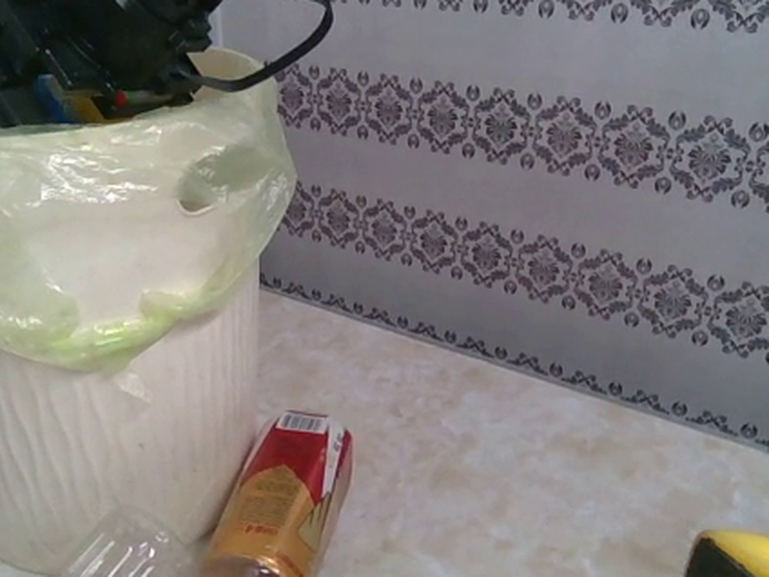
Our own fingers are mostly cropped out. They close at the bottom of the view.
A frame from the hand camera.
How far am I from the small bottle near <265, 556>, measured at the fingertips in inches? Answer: around 13 inches
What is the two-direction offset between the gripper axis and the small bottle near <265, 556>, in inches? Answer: left: 1 inch, down: 9 inches
